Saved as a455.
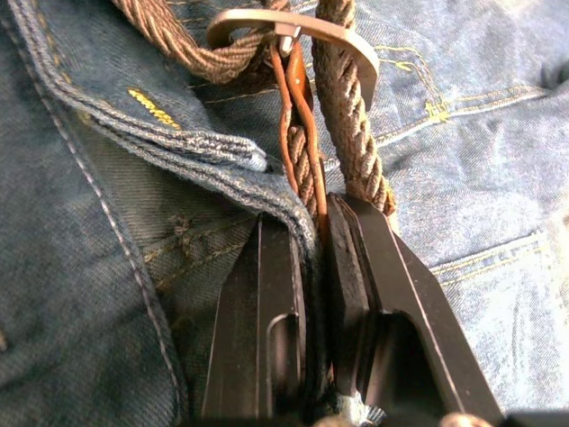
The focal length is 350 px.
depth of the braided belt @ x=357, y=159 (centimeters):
9.3
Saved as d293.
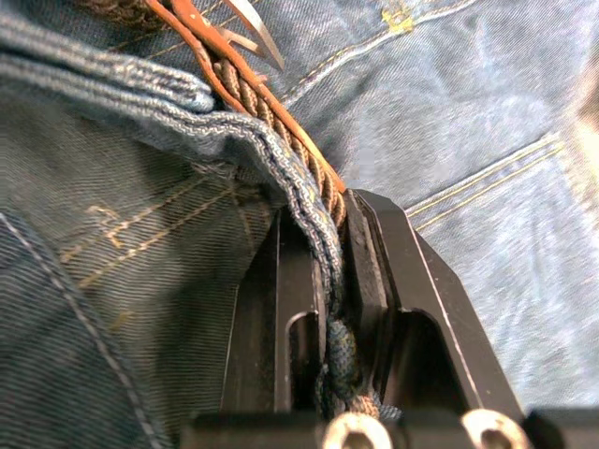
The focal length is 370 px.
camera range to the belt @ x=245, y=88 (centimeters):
8.4
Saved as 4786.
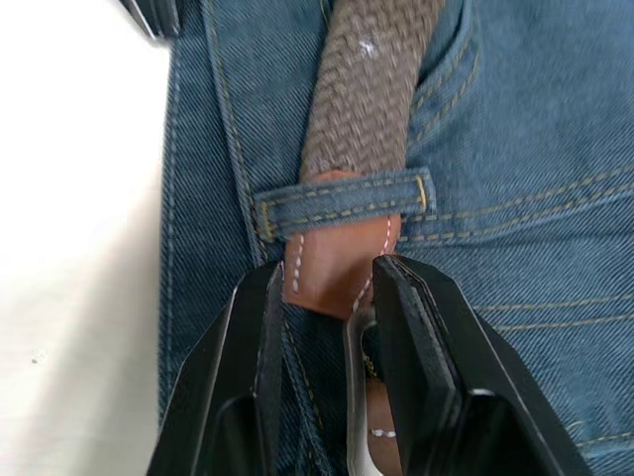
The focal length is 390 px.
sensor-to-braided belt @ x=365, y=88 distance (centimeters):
11.0
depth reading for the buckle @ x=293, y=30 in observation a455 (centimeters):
8.2
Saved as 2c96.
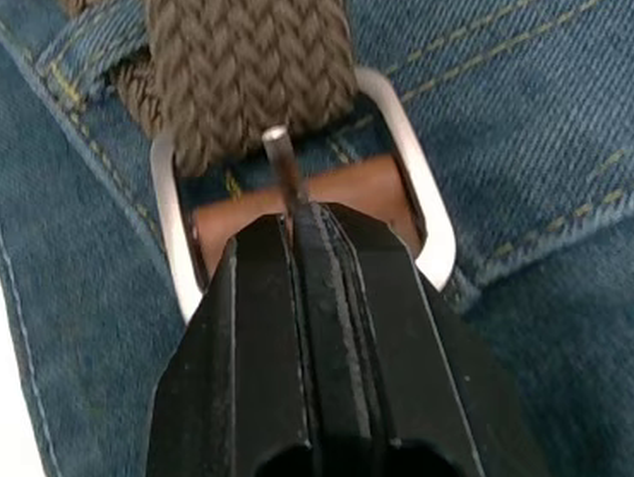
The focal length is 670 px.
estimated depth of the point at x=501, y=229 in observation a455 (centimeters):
17.0
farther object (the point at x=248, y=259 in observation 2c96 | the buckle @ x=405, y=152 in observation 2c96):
buckle @ x=405, y=152 in observation 2c96
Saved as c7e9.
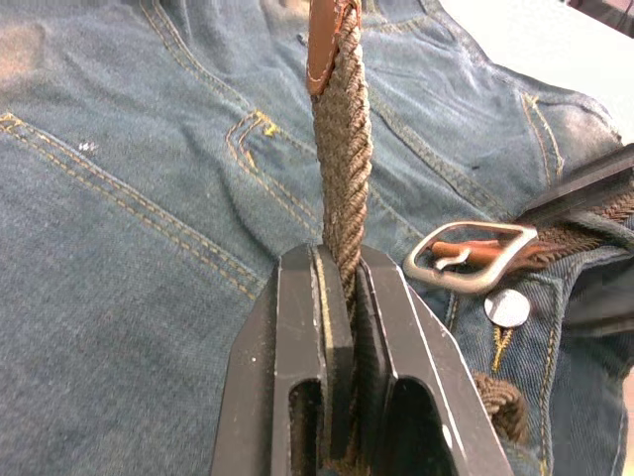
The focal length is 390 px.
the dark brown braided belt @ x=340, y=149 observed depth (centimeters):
8.3
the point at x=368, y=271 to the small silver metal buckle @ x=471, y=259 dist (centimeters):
9.4
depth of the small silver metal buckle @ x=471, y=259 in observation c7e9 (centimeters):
15.2
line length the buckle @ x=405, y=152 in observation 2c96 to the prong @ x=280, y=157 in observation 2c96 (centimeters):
1.8
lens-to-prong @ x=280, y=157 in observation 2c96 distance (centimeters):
9.2
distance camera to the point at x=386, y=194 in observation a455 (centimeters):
9.3
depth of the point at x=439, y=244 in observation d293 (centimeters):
13.4
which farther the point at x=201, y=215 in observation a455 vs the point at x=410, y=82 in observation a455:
point at x=410, y=82 in observation a455
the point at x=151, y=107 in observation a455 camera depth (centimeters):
8.5
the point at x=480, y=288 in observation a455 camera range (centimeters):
15.4
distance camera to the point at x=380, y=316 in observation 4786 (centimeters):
8.7
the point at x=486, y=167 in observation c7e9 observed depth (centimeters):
23.4
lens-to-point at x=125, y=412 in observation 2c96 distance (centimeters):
10.4
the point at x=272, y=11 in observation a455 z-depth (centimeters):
8.1
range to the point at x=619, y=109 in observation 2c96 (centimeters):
10.4
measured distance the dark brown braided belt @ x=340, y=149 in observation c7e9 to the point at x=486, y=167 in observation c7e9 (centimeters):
18.2
